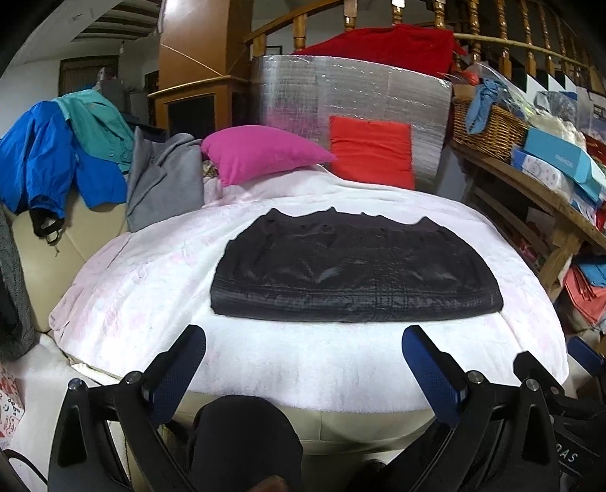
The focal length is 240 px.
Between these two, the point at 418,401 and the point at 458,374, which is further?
the point at 418,401

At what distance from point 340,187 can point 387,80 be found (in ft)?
2.077

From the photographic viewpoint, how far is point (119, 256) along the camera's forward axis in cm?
43.9

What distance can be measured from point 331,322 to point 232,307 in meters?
0.144

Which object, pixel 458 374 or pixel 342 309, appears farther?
pixel 342 309

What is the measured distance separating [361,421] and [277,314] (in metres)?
0.181

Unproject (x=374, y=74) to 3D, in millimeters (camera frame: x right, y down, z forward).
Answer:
(328, -797, 849)

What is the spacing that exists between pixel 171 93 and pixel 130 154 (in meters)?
0.447

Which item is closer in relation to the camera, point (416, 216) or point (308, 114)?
point (416, 216)

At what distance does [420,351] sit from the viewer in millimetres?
87

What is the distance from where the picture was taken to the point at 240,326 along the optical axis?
315mm

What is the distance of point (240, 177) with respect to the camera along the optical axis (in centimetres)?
62.2

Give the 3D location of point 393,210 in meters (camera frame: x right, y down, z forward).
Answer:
(0.270, -0.109, 0.670)

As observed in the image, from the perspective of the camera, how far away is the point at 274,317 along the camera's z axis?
0.310 metres

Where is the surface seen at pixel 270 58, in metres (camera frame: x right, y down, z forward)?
(-0.146, -0.881, 0.839)

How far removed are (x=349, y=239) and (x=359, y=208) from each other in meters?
0.263

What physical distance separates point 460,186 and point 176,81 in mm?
1525

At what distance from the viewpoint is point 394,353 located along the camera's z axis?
0.284 meters

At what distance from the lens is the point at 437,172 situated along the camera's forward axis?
3.532 feet

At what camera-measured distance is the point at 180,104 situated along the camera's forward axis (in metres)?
0.821

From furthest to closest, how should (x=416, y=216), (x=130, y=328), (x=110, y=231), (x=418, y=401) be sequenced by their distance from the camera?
1. (x=416, y=216)
2. (x=110, y=231)
3. (x=130, y=328)
4. (x=418, y=401)

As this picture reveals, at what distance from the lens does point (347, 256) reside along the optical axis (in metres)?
0.383

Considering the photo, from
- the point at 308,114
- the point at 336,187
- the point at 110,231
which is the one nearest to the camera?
the point at 110,231
